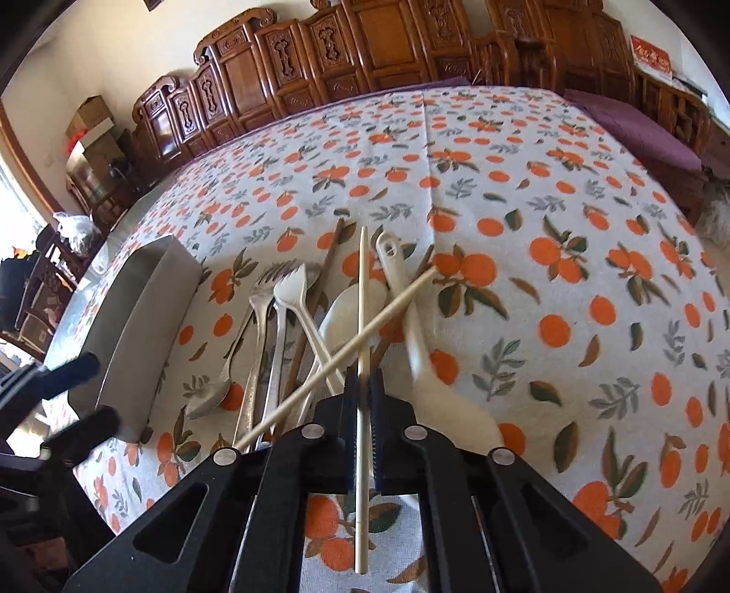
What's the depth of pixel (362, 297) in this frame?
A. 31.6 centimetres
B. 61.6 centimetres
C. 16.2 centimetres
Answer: C.
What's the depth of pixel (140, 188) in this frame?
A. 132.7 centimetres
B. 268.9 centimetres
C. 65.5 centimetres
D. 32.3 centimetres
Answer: A.
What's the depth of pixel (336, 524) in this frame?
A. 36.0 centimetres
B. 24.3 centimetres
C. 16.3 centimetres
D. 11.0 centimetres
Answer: D.
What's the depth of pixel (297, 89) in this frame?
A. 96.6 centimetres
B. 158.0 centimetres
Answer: A.
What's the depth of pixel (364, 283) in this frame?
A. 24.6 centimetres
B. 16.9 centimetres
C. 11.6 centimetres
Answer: B.
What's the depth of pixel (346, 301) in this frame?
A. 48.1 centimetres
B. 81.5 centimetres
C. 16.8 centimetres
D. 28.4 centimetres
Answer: C.
